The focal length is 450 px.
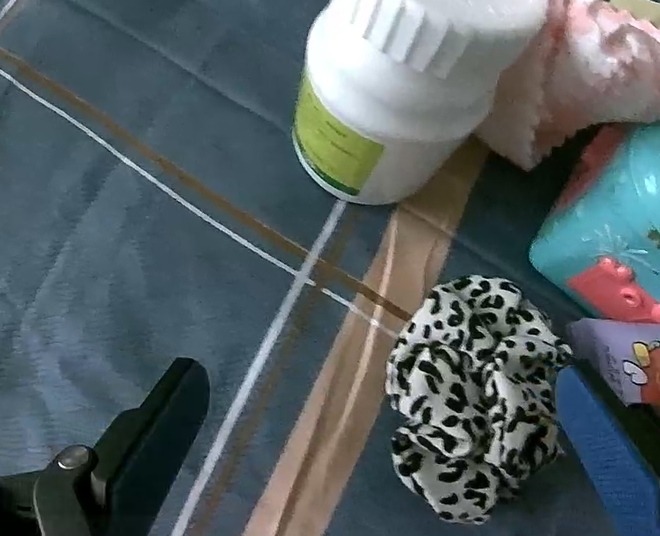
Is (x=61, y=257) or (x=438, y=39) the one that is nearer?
(x=438, y=39)

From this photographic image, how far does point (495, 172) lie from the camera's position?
7.10 inches

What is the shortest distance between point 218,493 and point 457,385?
0.09m

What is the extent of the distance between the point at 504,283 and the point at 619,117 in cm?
7.2

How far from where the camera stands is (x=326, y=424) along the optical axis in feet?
0.47

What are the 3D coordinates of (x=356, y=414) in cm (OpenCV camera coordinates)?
(0.8, 5.0, 14.7)

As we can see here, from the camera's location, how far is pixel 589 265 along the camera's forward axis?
0.462 feet

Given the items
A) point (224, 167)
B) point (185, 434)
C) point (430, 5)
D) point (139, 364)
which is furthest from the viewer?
point (224, 167)

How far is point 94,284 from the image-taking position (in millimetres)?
144

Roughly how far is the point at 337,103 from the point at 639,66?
7.7cm

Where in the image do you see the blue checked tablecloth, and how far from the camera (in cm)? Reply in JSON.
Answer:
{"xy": [89, 176], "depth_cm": 15.1}

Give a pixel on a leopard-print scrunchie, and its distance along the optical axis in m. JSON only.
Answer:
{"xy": [477, 396], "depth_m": 0.131}

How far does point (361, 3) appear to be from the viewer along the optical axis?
8.3 centimetres

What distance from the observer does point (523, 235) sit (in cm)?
17.5

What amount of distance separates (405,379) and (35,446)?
0.13 m

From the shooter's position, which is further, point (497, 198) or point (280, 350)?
point (497, 198)

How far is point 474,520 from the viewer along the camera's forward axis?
127 mm

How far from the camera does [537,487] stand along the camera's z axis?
0.482 feet

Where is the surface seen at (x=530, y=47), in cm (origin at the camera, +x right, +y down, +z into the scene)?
(5.2, -5.8, 10.0)
